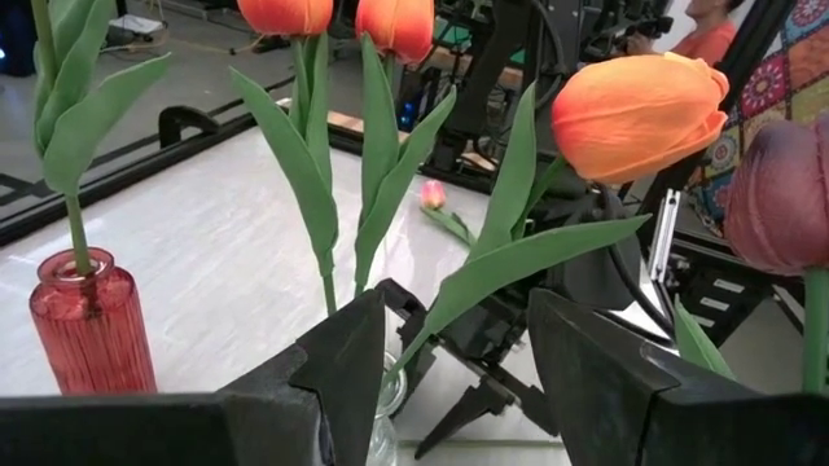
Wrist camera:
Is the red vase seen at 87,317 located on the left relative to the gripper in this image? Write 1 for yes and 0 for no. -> 1
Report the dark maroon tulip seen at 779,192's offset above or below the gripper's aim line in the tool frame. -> up by 2.9 centimeters
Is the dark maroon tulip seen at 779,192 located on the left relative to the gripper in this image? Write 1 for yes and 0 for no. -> 0
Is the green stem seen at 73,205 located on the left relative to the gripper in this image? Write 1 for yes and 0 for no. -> 1
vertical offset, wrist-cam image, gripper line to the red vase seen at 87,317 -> down by 7.2 centimeters
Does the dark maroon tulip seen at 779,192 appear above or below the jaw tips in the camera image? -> above
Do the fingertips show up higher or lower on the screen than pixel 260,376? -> higher
